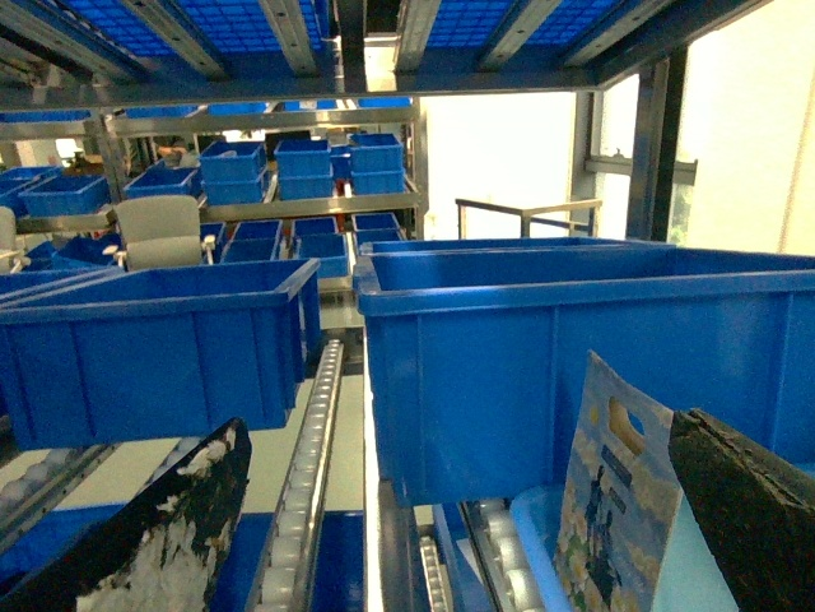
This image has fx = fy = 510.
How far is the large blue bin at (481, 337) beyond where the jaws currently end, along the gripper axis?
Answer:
Looks like 9.2 in.
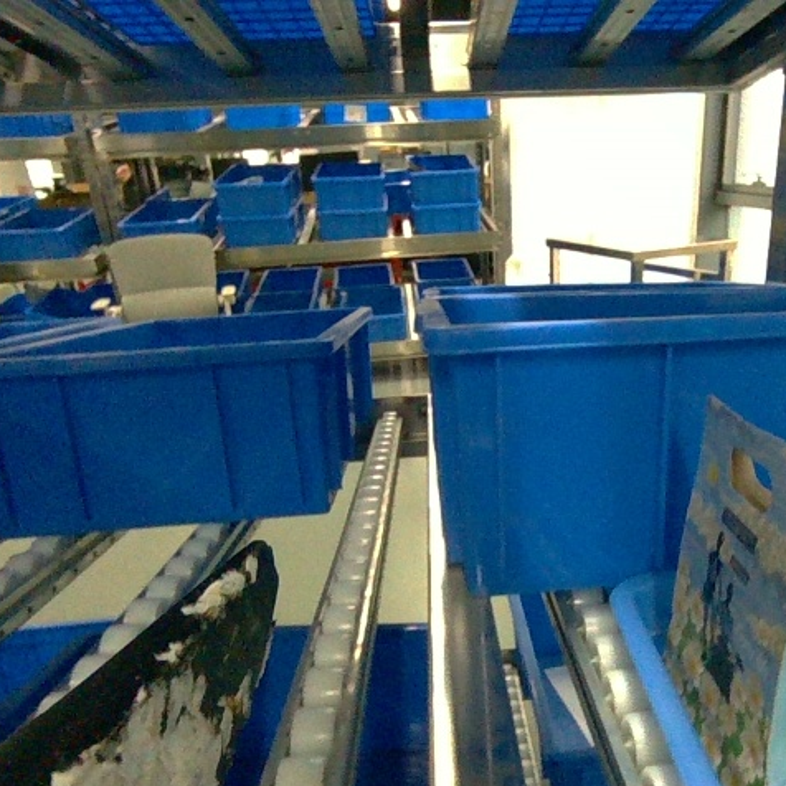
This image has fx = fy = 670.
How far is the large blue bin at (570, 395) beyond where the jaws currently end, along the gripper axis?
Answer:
Looks like 10.3 in.
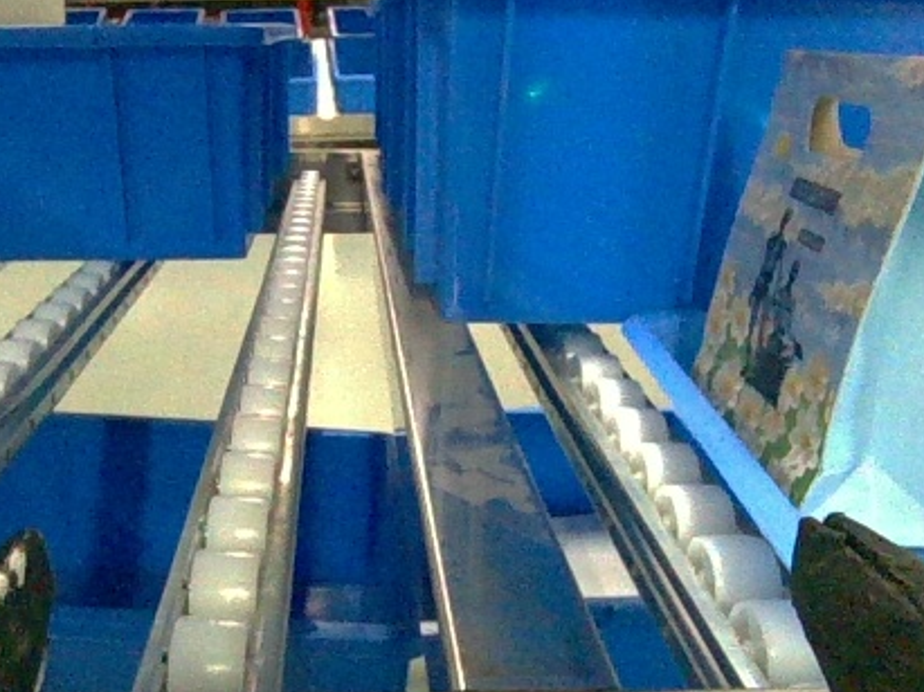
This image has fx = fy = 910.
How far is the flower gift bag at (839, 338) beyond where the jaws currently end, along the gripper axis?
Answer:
Looks like 6.5 in.
